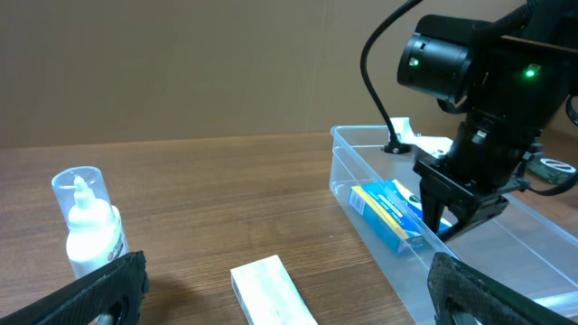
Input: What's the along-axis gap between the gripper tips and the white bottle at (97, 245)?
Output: 9 centimeters
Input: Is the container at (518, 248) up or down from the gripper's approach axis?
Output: down
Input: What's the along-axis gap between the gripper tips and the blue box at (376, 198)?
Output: 21 centimeters
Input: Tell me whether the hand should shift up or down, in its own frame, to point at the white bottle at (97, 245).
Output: down
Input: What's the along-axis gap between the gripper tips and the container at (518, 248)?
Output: 16 centimeters
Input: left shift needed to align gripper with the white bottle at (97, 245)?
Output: yep
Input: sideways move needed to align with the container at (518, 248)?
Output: right: 24 centimeters
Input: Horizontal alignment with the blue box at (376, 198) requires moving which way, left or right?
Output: right
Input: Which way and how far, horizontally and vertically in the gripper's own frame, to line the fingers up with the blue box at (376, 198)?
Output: right: 10 centimeters, down: 11 centimeters
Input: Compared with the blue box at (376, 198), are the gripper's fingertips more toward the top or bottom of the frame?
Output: bottom
